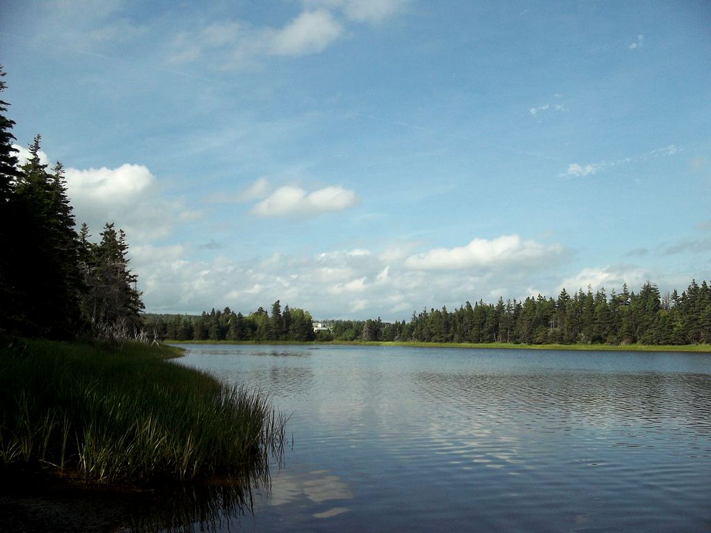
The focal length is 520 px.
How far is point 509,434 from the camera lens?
72.9ft

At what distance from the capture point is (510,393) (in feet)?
122

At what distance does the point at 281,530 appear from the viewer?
10766 mm

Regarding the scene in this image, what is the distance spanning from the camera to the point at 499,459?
17.8 meters

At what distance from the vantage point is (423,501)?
42.8 feet

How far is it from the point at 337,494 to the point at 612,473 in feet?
29.5

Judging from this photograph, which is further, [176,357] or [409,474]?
[176,357]

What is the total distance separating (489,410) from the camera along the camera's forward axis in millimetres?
29141

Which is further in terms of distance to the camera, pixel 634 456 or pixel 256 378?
pixel 256 378

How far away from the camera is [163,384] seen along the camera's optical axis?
20.9 m

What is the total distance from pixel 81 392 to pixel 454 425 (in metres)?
16.1

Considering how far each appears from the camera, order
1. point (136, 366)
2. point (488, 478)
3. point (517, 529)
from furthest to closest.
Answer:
1. point (136, 366)
2. point (488, 478)
3. point (517, 529)

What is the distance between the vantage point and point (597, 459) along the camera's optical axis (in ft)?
59.1

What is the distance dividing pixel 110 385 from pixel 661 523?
55.0ft

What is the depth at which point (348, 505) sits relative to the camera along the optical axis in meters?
12.6

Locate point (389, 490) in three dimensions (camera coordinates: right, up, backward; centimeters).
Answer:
(92, -604, -1394)

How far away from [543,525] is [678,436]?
1449 centimetres

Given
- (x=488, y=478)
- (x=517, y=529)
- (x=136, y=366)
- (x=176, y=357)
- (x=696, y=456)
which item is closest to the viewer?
(x=517, y=529)

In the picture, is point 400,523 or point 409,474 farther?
point 409,474

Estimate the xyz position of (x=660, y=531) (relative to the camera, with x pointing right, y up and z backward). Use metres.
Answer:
(6.68, -5.81, -11.34)

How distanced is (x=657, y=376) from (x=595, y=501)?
1874 inches

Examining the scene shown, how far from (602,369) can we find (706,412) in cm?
3671

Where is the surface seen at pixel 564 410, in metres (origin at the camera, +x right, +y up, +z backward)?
(11.85, -8.19, -29.39)
